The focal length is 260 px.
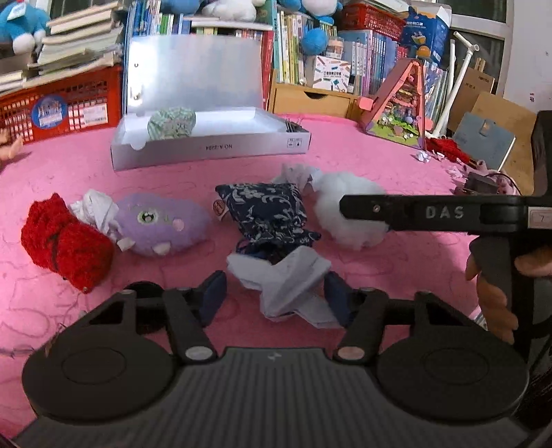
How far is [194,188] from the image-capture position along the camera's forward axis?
0.273 meters

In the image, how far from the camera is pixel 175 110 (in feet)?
1.172

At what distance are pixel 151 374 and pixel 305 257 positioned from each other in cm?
11.0

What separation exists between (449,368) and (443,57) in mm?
1089

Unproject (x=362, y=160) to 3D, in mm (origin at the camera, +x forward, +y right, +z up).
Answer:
(438, 156, 100)

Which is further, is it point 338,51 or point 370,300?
point 338,51

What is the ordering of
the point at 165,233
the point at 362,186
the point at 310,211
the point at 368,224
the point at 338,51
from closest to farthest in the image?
1. the point at 165,233
2. the point at 368,224
3. the point at 362,186
4. the point at 310,211
5. the point at 338,51

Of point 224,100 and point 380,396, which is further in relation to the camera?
point 224,100

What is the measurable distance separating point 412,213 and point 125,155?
31.5 centimetres

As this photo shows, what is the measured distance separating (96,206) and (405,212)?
0.703ft

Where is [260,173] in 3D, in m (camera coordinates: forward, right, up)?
(0.325, -0.020, 0.055)

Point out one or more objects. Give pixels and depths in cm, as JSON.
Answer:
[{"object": "navy floral pouch", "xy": [267, 212], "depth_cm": 19.2}, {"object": "open silver box", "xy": [214, 148], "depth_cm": 33.7}, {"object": "pink table", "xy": [380, 162], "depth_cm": 44.7}, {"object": "purple plush", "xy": [160, 224], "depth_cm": 16.5}, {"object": "crumpled pale paper wad", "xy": [281, 279], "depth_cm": 14.0}, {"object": "white fluffy ball", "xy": [329, 208], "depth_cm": 21.2}]

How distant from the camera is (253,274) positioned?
14.4 centimetres

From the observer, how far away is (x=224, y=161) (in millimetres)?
343

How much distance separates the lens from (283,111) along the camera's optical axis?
0.638 metres

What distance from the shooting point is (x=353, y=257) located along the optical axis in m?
0.212

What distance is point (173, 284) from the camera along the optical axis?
0.529ft

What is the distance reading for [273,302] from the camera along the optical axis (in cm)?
13.6
